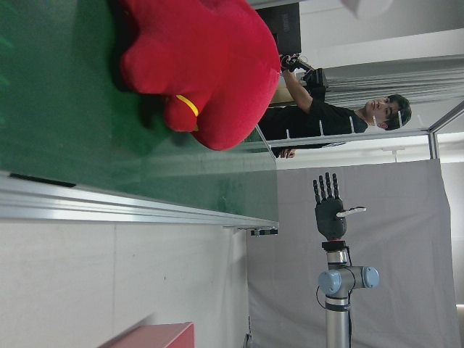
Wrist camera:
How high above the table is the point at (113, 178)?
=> ~0.0 centimeters
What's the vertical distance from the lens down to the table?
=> ~13.1 centimeters
